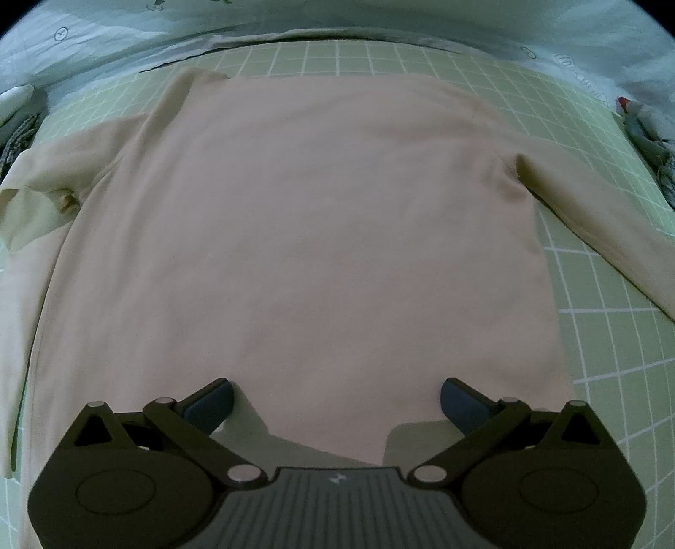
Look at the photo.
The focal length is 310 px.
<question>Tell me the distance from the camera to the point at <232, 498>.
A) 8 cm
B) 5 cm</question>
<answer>B</answer>
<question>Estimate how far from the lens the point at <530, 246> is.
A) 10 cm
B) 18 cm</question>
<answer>B</answer>
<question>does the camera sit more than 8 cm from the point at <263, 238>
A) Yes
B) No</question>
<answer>A</answer>
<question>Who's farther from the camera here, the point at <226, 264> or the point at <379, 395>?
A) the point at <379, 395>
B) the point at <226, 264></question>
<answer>B</answer>
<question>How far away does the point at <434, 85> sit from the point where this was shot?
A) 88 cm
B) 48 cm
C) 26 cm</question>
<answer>C</answer>
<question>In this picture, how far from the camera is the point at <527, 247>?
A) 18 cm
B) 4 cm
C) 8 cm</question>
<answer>A</answer>
